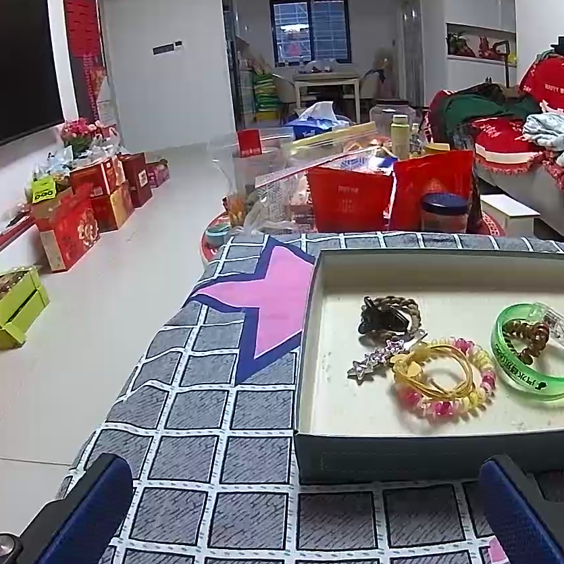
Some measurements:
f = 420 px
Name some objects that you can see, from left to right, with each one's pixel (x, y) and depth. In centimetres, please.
1. silver star hair clip: [379, 359], 27.5 cm
2. pink beaded bracelet: [417, 393], 23.9 cm
3. brown hair tie: [535, 336], 25.2 cm

